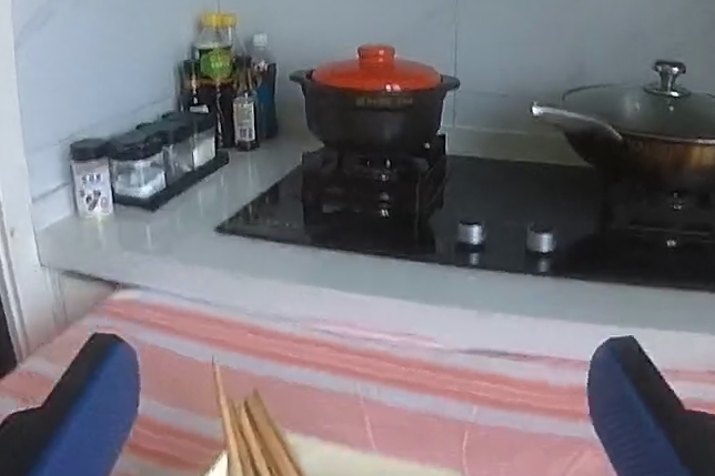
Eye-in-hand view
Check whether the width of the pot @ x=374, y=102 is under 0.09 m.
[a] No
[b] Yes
a
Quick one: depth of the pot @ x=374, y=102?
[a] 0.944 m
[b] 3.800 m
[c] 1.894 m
a
